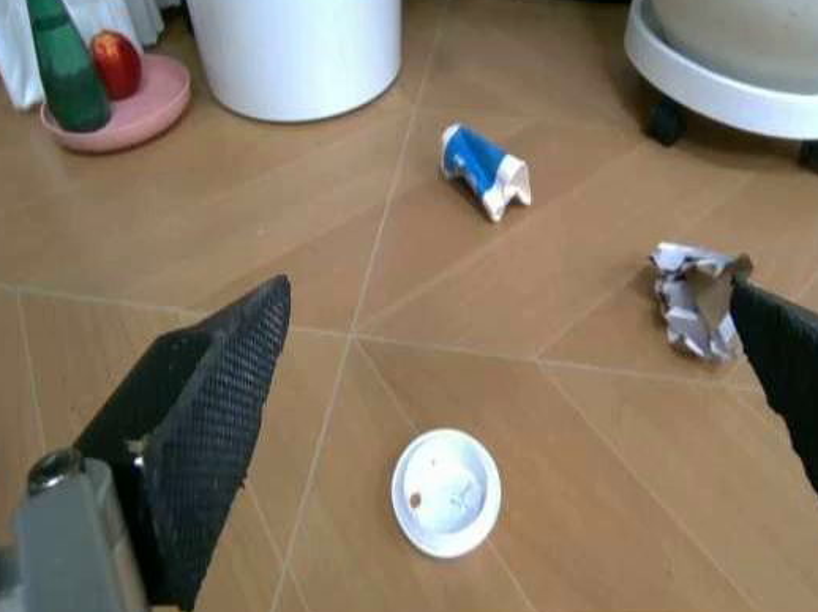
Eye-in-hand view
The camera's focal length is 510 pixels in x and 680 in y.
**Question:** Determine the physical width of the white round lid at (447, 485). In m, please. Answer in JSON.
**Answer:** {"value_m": 0.096}

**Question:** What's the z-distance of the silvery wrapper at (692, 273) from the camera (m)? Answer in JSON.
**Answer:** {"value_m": 0.543}

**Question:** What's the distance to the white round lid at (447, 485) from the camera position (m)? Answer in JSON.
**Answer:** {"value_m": 0.453}

